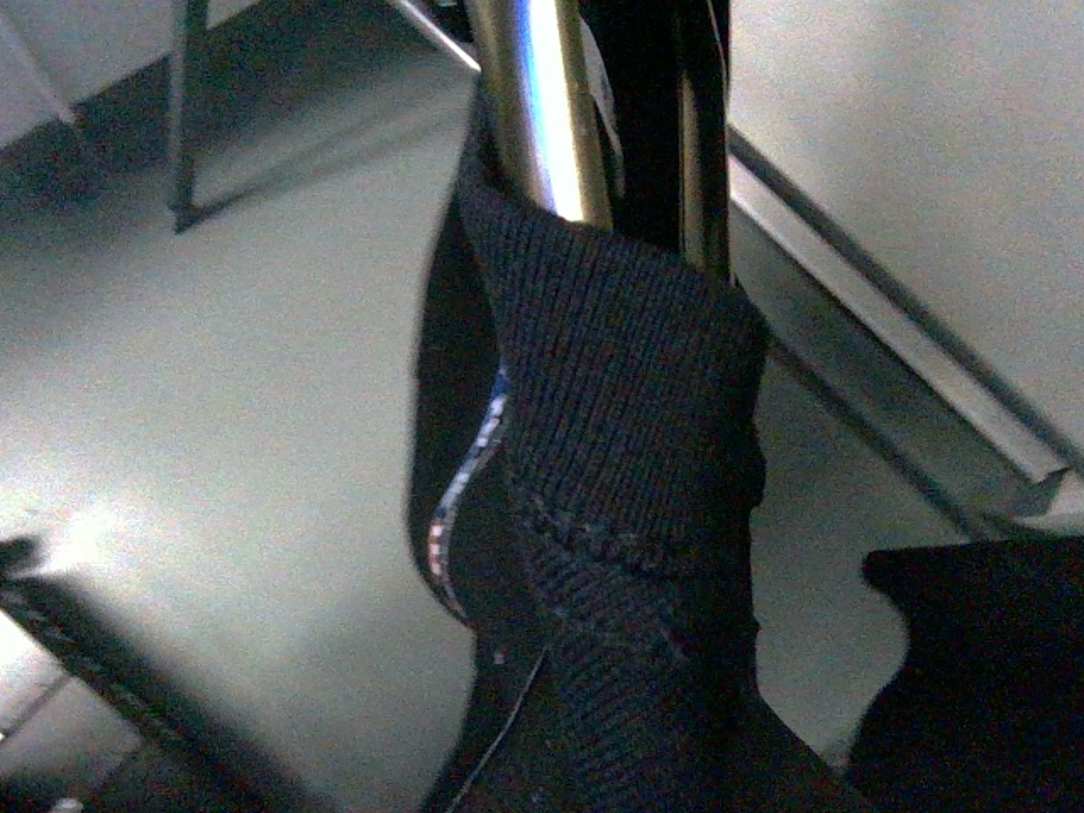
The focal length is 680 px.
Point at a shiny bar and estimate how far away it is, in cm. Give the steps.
Location: (534, 102)
Opposite edges: (493, 121), (592, 105)
Apparent size = √((592 − 493)² + (121 − 105)²) = 100 px
Physical size ≈ 1.1 cm
Depth = focal length × physical size ÷ apparent size = 680 × 1.1 ÷ 100 = 7.5 cm
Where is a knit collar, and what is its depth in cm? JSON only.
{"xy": [627, 390], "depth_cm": 6.2}
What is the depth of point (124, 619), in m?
0.92
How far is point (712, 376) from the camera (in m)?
0.06
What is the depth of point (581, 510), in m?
0.06
